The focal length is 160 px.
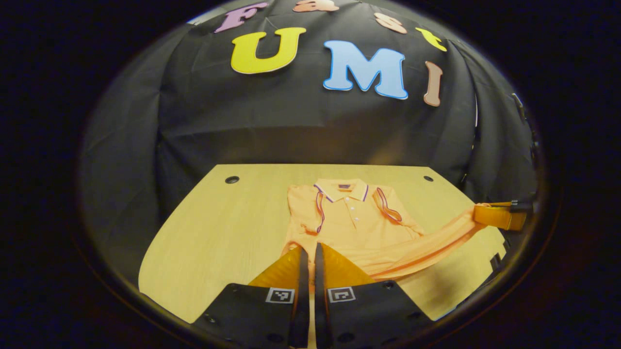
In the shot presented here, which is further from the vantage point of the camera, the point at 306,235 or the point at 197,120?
the point at 197,120

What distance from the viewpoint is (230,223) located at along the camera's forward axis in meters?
0.34

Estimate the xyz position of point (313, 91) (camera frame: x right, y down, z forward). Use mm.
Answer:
(11, -402, 543)

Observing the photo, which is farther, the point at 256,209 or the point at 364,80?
the point at 364,80

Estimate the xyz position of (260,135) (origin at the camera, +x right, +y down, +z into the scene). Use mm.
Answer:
(-218, -210, 627)

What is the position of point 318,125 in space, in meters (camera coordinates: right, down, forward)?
(0.033, -0.248, 0.615)

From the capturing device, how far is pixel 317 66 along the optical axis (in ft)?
1.61

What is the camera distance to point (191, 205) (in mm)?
381

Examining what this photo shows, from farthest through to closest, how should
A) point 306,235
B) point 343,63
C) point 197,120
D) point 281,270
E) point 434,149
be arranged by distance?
point 434,149
point 197,120
point 343,63
point 306,235
point 281,270

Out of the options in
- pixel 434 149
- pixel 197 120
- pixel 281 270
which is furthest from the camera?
pixel 434 149

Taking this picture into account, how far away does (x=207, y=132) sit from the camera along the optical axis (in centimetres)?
59.8

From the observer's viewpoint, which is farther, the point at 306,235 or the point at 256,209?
the point at 256,209

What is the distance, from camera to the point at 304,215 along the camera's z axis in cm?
37.9

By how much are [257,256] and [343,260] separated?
0.770ft

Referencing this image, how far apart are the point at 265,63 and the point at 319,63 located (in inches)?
9.25

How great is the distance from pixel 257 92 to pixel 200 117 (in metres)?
0.32

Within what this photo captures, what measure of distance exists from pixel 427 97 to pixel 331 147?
0.61 metres

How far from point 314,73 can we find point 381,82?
0.29 metres

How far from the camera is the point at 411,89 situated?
0.50m

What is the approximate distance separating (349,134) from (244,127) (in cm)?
45.7

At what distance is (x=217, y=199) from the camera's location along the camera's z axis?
16.79 inches

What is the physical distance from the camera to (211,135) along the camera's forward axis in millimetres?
608

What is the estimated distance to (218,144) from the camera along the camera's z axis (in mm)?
631
